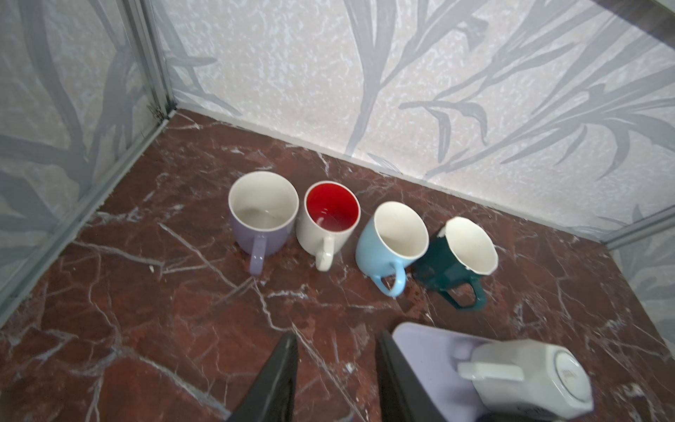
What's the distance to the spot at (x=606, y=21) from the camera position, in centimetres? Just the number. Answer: 34.2
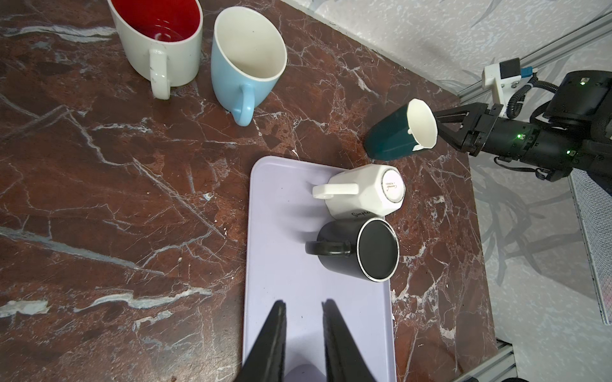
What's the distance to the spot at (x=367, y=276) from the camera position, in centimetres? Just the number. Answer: 27.3
